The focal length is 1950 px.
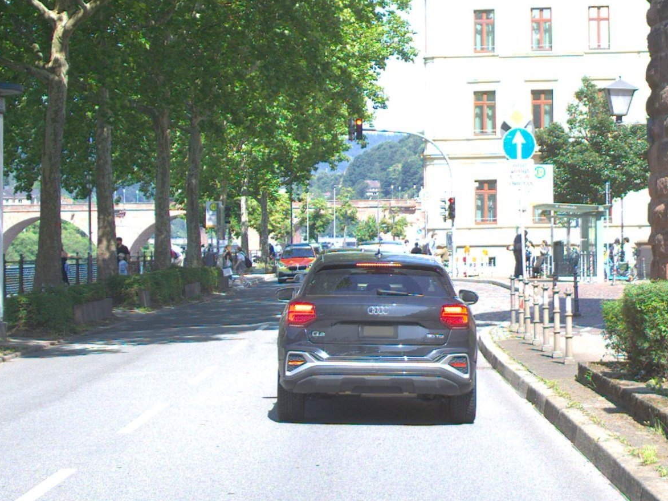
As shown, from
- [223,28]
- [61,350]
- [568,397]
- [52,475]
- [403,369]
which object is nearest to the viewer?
[52,475]

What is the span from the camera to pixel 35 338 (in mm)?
33611

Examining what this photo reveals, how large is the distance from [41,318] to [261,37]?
940 inches

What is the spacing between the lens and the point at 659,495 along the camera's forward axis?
1146cm

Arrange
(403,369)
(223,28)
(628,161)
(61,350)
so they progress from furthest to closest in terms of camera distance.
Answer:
1. (628,161)
2. (223,28)
3. (61,350)
4. (403,369)

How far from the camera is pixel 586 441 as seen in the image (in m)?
15.9

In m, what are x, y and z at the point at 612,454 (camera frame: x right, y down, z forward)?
(1.99, 1.44, 13.85)

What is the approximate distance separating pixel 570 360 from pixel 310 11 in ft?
82.9

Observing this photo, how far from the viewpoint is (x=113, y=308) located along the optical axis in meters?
41.5

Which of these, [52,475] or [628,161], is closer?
[52,475]

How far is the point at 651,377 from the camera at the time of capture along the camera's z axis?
17779mm

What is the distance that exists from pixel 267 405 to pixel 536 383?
3.69 metres

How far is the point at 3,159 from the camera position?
3266cm

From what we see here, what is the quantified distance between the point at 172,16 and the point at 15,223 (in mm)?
21126

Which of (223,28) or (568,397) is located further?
(223,28)

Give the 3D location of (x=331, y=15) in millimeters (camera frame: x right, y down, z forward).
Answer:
(-57, -5834, 48834)

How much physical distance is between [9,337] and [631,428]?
1704 centimetres

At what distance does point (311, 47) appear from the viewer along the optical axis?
57.4m

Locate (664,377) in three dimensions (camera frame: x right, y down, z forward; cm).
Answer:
(298, 114, 1754)

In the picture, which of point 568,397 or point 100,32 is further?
point 100,32

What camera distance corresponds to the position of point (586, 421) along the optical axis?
635 inches

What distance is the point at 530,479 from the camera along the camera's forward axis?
1337 cm

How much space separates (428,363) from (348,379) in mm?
692
